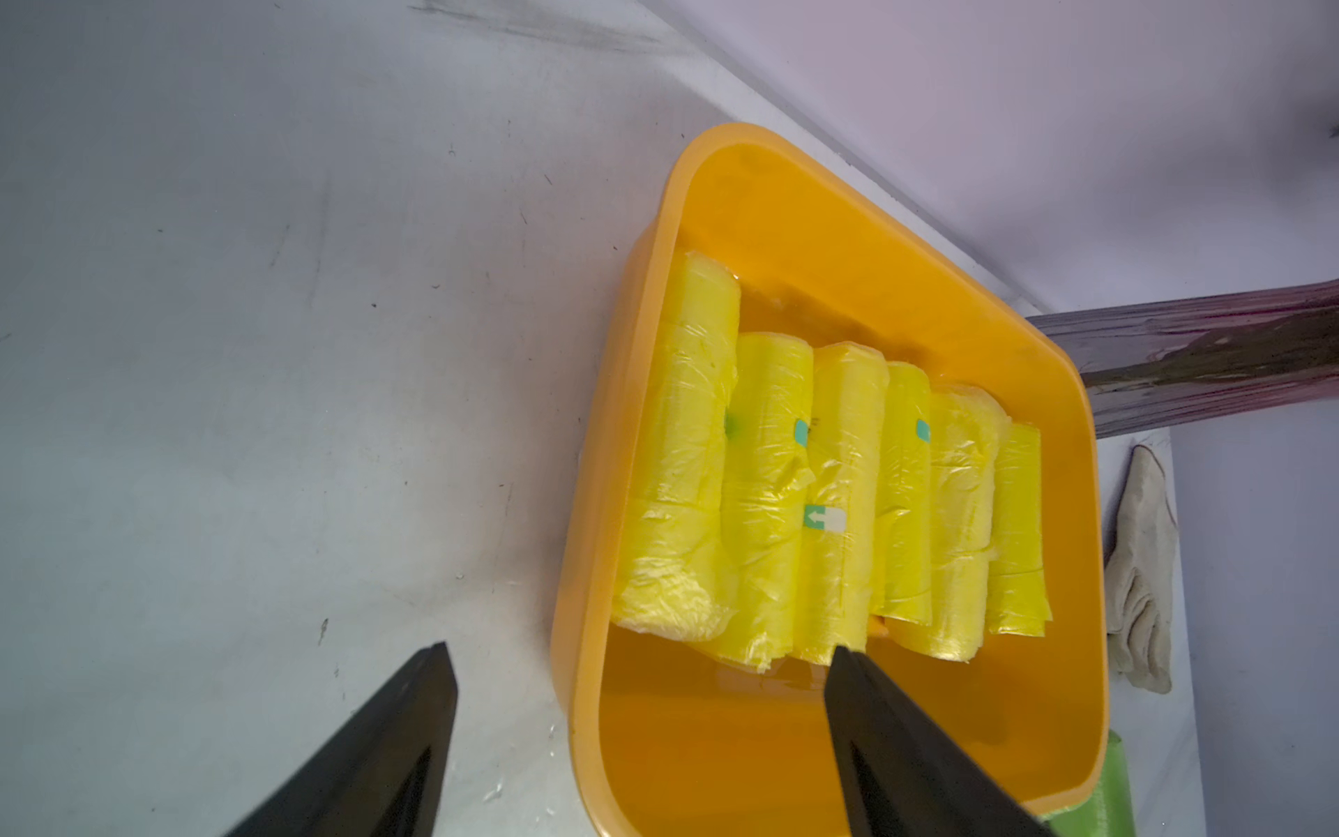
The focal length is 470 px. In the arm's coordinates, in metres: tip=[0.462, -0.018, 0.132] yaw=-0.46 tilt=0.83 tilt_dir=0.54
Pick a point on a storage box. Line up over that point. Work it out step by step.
Storage box: at (724, 740)
Where the gripper would land: (588, 636)
Error right in the picture ≈ 0.085 m
Error up in the picture ≈ -0.058 m
Picture right, in the arm's axes = (cos(yaw), sin(yaw)) = (cos(-0.46), sin(-0.46)) = (0.896, -0.444)
Picture up, in the arm's axes = (-sin(yaw), cos(yaw)) = (0.444, 0.896)
Move = error right * picture right + error up * picture up = 0.085 * (0.896, -0.444) + (-0.058) * (0.444, 0.896) = (0.050, -0.090) m
Target = tip + move = (0.462, -0.018) + (0.050, -0.090) = (0.512, -0.108) m
Distance to move = sqrt(0.050^2 + (-0.090)^2) = 0.103 m
Already lined up (within 0.02 m)? 0.103 >= 0.02, so no
